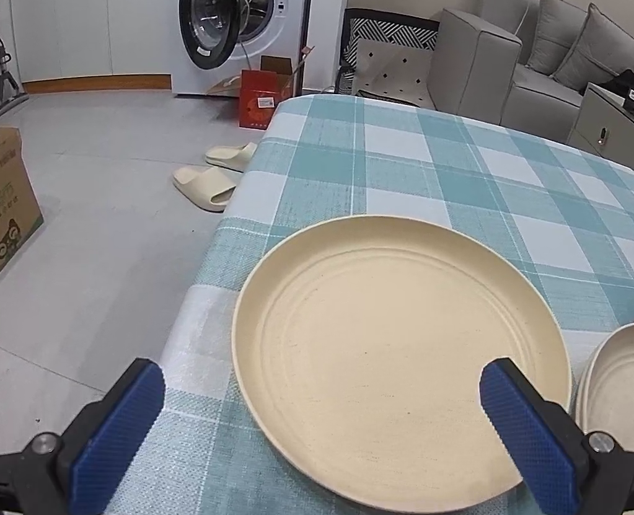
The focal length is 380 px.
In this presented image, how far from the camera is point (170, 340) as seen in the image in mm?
212

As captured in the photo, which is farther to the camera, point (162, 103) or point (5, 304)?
point (162, 103)

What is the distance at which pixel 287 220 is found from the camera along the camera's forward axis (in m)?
0.302

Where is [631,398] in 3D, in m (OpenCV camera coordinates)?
(0.223, 0.102, 0.187)

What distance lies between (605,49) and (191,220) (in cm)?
190.7

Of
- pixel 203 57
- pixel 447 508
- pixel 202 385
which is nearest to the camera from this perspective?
pixel 447 508

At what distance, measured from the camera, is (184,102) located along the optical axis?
160.6cm

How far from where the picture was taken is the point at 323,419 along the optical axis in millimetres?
179

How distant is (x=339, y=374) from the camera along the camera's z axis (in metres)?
0.200

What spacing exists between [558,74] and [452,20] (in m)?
0.600

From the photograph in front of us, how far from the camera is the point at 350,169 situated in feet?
1.218

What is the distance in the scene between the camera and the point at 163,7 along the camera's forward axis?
55.27 inches

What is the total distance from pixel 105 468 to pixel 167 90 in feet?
6.623

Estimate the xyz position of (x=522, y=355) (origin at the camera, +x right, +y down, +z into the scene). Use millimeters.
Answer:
(130, 63, 211)

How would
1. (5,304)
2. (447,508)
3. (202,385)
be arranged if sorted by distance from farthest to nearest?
(5,304)
(202,385)
(447,508)

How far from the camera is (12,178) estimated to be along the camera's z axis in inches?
29.47

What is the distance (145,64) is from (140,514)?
2023 mm

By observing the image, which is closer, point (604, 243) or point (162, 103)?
point (604, 243)

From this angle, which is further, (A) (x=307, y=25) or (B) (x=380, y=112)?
(A) (x=307, y=25)

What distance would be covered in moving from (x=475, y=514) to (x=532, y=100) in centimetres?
153.5

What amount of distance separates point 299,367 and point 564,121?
159.9 centimetres

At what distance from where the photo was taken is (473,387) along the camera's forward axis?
0.202m

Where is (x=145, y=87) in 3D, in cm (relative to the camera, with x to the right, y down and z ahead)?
(-91.1, -89.2, 172.2)
